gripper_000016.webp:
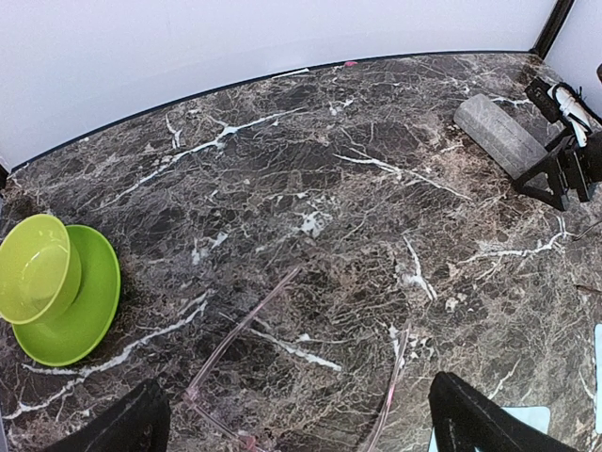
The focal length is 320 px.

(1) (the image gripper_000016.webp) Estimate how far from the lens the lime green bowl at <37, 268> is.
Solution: Maybe 27.0 cm.
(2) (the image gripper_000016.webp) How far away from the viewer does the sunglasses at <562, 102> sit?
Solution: About 25.5 cm.
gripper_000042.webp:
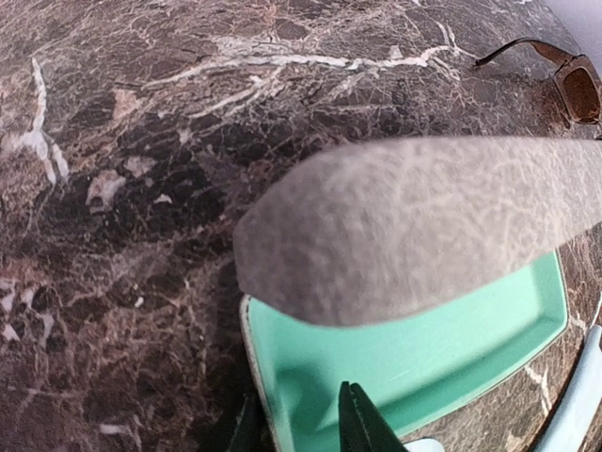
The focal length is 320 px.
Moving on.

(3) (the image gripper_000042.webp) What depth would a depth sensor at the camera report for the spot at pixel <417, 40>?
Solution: 16.2 cm or so.
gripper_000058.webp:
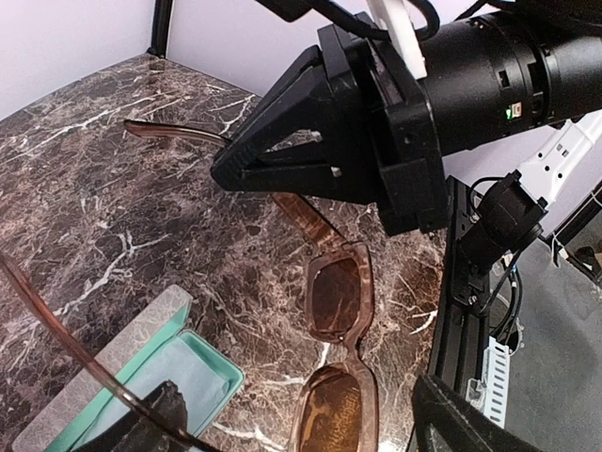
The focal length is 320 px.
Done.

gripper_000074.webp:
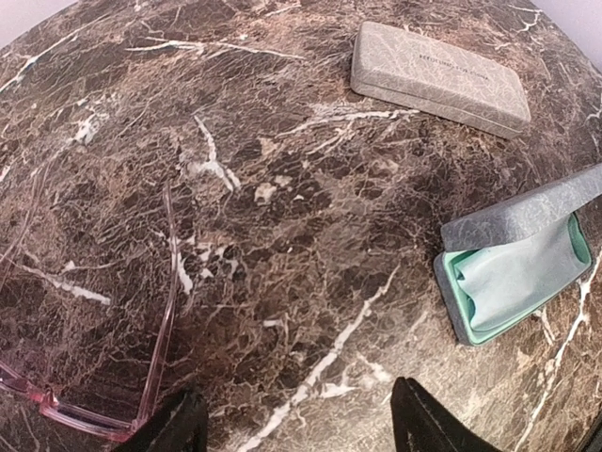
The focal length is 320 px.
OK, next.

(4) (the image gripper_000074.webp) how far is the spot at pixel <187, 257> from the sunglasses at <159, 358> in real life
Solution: I'd say 6.5 cm.
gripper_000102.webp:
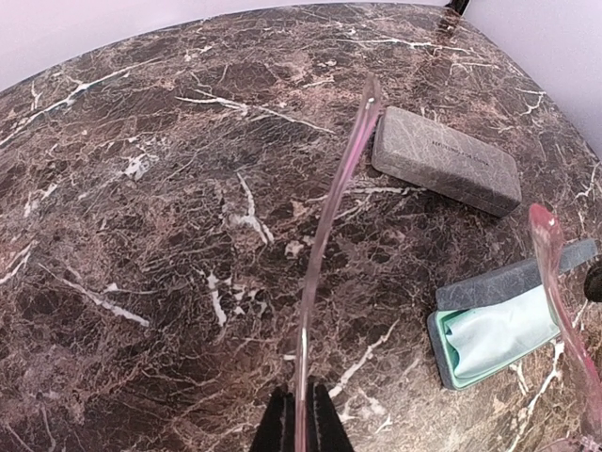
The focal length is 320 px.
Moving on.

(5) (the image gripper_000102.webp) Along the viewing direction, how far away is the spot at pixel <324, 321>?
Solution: The spot at pixel <324, 321> sits about 22.7 cm away.
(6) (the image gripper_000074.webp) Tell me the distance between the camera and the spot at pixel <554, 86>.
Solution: About 28.7 cm.
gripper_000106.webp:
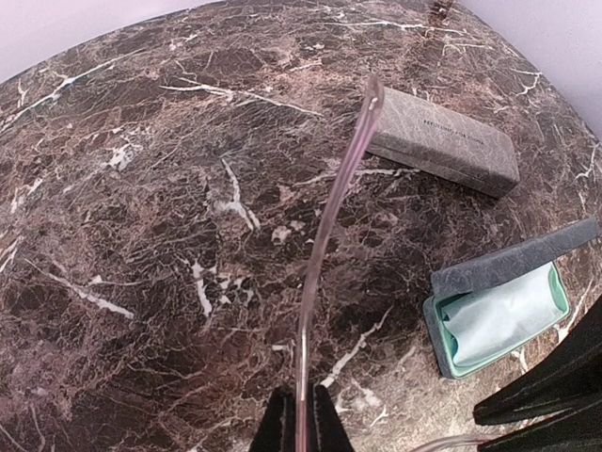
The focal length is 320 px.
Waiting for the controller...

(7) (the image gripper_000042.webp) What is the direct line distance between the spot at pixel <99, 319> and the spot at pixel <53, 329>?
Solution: Just about 1.8 cm.
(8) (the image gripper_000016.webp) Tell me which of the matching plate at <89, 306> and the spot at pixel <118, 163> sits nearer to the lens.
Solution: The matching plate at <89, 306>.
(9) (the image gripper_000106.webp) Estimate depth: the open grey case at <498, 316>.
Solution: Close to 22.1 cm.
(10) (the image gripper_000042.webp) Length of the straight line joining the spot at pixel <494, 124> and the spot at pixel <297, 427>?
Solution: approx 18.9 cm
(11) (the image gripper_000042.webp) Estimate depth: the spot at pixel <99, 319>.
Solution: It's about 8.9 cm away.
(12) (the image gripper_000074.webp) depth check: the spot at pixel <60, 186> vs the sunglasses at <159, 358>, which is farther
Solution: The spot at pixel <60, 186> is further away.
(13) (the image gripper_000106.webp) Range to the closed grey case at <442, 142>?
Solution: Close to 25.8 cm.
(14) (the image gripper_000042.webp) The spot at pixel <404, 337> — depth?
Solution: The spot at pixel <404, 337> sits about 11.3 cm away.
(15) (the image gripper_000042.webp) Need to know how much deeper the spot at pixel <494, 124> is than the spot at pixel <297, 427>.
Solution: Something like 6.6 cm.
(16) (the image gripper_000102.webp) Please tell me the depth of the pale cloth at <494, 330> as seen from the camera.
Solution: Approximately 23.1 cm.
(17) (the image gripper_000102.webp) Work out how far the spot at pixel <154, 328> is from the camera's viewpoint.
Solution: That's 20.8 cm.
